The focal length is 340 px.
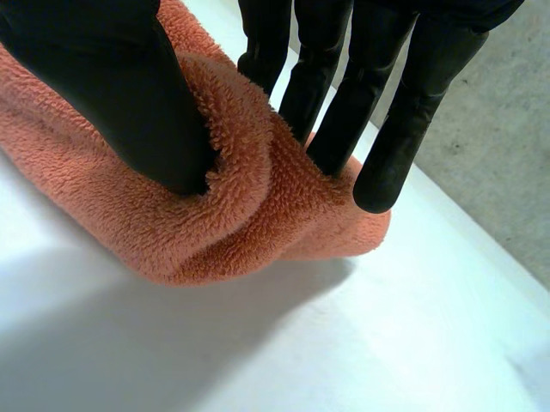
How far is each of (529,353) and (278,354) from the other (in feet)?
1.06

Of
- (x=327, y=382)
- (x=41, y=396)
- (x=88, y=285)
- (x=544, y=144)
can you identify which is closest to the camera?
(x=41, y=396)

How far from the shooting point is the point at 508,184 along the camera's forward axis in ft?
1.99

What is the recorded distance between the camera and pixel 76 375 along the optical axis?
0.385 ft

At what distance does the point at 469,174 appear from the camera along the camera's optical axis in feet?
2.09

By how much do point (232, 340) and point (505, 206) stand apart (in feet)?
2.10

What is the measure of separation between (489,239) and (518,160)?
0.15 meters

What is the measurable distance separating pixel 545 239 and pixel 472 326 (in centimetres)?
40.7

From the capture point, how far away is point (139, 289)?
0.15 m

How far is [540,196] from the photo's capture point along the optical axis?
0.58 metres

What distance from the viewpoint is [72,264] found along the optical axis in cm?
14.2

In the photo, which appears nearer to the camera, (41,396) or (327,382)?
(41,396)

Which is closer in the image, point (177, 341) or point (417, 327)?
point (177, 341)

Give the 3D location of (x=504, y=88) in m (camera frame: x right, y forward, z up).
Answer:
(0.407, 0.586, 0.200)

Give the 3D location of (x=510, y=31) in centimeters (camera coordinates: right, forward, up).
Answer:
(40.5, 56.8, 29.2)

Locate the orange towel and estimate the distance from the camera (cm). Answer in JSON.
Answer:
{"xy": [214, 215], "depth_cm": 10.6}

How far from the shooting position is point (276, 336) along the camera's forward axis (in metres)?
0.18

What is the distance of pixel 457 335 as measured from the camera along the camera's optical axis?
285 mm
